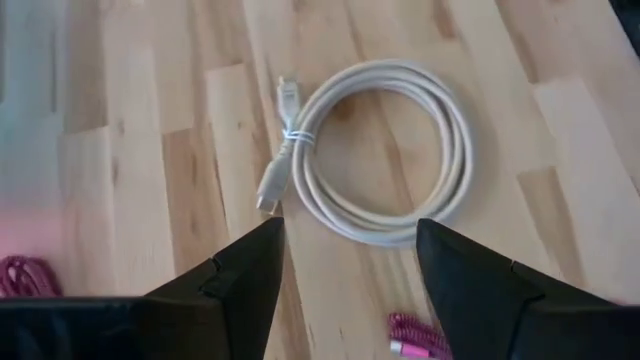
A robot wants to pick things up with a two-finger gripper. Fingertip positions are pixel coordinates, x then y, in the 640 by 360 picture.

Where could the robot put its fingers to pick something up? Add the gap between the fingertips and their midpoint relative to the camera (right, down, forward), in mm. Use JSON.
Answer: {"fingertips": [[307, 237], [348, 173]], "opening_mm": 58, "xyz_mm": [5, 17, 245]}

